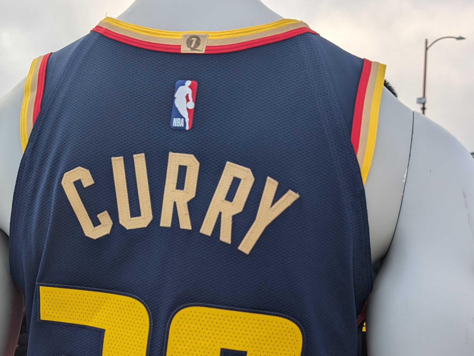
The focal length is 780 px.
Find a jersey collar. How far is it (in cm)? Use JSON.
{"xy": [200, 38], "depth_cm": 86.4}
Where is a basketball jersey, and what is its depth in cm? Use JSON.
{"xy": [196, 288], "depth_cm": 83.6}
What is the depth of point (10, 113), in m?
0.95
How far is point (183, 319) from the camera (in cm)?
84.1
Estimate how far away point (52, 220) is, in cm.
87.2
